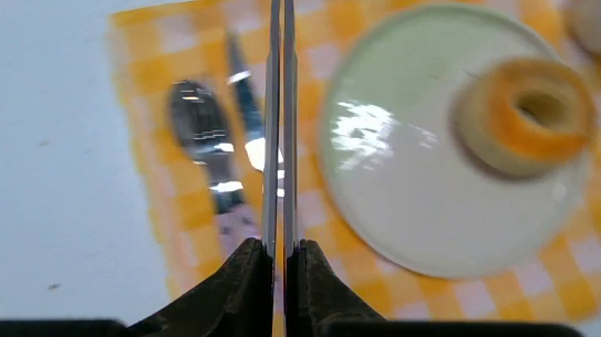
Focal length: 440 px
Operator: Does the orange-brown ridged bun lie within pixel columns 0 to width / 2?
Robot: No
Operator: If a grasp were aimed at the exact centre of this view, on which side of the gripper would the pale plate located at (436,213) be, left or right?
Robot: Right
